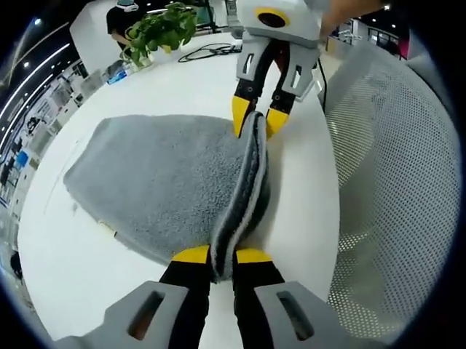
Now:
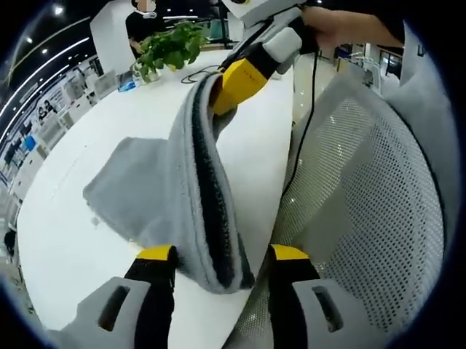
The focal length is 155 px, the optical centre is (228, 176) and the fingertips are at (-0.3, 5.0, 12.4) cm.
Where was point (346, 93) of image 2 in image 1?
[371, 58]
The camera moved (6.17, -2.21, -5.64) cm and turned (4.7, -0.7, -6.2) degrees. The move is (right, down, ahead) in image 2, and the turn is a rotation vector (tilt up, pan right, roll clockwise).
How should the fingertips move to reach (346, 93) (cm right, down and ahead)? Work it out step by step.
In image 1: (371, 58)
Lens distortion: too large to triangulate
Estimated depth ~ 16.0 cm
Right of the camera ~ 18.4 cm
Down from the camera ~ -13.0 cm
From the fingertips = (right, down, depth) - fingertips = (18.4, -13.0, 16.0) - (-0.3, 5.0, 12.4) = (18.7, -18.0, 3.6) cm
If I closed now, would that point be between the fingertips? no
